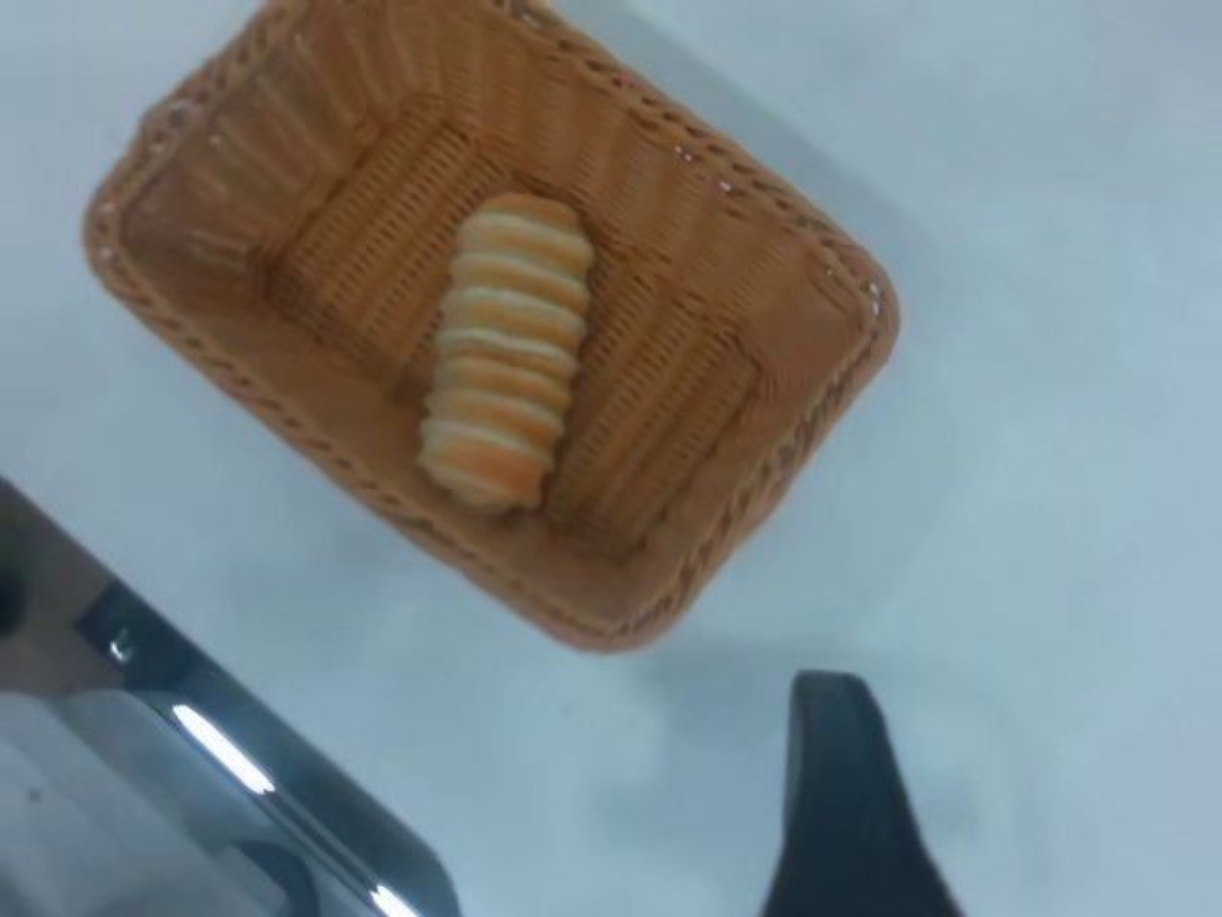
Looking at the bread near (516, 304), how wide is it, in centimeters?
Just about 6.2 cm.
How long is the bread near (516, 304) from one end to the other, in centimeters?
14.7 cm.
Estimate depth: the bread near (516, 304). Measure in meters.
Somewhere near 0.502 m.
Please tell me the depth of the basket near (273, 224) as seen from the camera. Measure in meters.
0.552 m.
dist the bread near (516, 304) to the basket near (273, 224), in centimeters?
That's roughly 13.6 cm.
